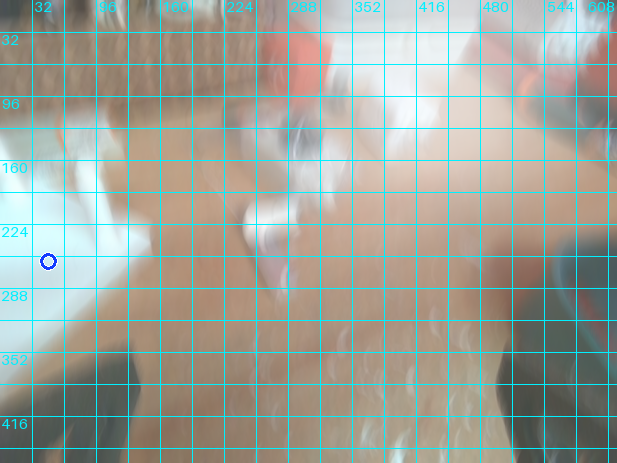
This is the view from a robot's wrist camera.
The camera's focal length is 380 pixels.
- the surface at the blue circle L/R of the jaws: Left.
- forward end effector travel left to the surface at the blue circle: 127 mm.
